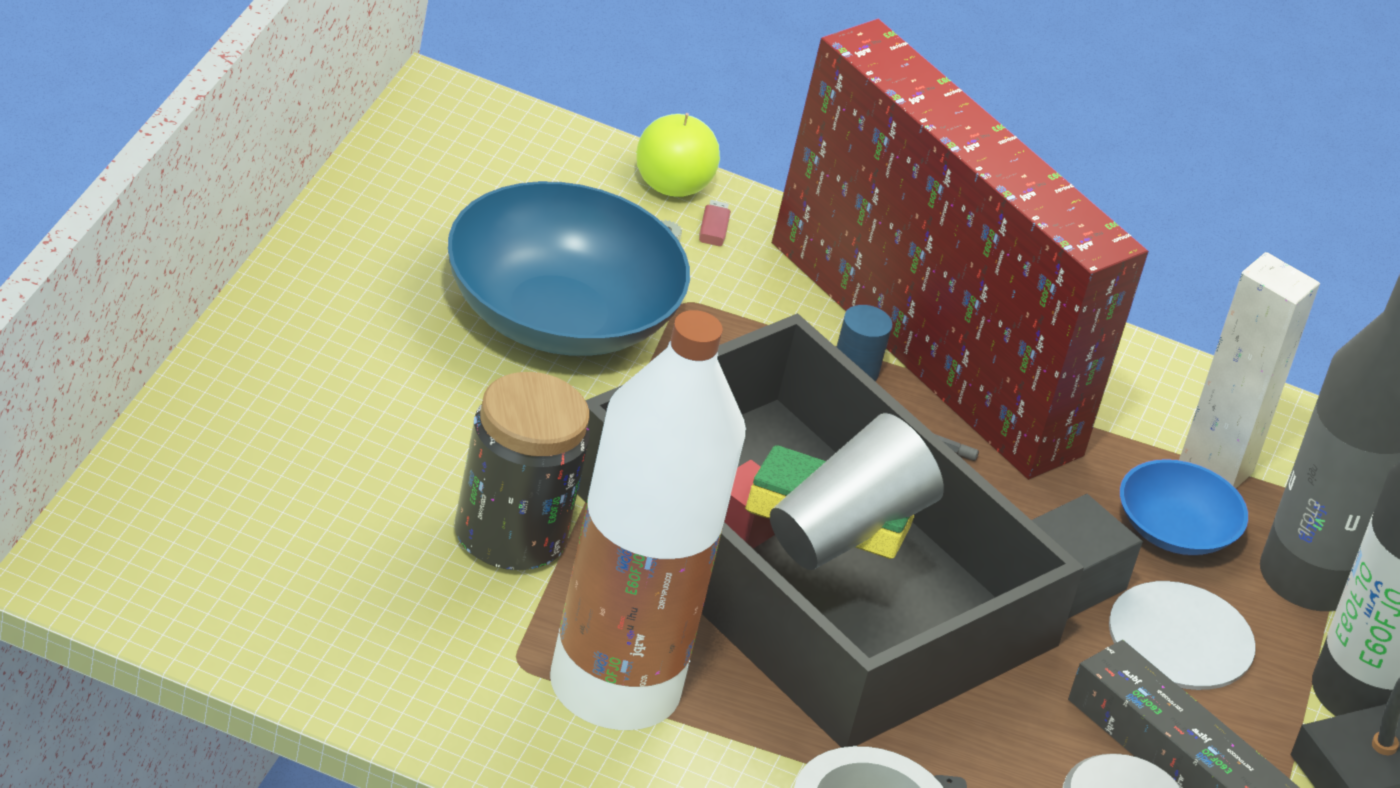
1. I'm checking: the bottle seen at 650,534 further than 2 m from the camera?
Yes
2. I'm checking: the surface at 98,118 further than 1.8 m from the camera?
Yes
3. I'm checking: the jar seen at 522,471 further than 7 m from the camera?
No
4. I'm checking: the surface at 1099,555 further than 6.4 m from the camera?
No
5. I'm checking: the surface at 151,590 further than 1 m from the camera?
Yes
6. I'm checking: the cylinder seen at 865,337 further than 2 m from the camera?
Yes
